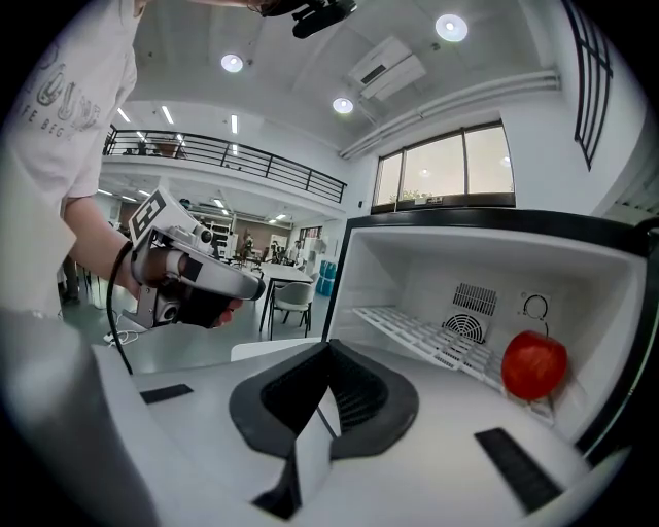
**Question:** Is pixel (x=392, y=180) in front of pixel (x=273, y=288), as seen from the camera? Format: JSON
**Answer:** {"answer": false}

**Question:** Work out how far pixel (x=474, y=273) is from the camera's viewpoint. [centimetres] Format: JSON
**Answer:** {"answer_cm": 25}

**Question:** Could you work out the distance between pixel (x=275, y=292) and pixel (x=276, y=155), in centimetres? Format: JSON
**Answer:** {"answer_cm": 399}

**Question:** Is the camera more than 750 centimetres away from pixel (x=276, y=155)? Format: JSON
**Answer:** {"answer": false}

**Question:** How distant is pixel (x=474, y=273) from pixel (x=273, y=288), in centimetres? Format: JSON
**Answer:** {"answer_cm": 184}

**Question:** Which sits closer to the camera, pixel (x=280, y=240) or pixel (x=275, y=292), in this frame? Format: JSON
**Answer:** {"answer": "pixel (x=275, y=292)"}

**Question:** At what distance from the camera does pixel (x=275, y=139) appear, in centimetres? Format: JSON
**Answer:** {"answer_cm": 362}

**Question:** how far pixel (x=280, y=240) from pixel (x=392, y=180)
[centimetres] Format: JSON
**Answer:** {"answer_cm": 402}

